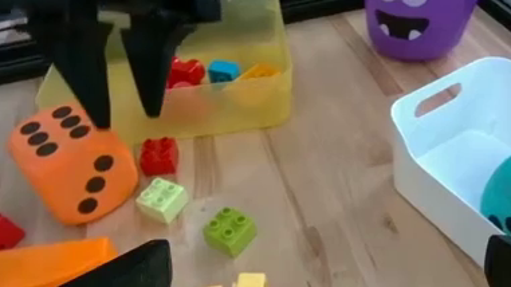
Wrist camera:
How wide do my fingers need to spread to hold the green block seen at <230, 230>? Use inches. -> My estimate is 1.4 inches.
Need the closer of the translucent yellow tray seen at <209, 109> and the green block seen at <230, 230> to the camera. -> I'd say the green block.
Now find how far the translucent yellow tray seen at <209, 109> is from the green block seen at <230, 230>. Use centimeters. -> That's roughly 14.3 centimeters.
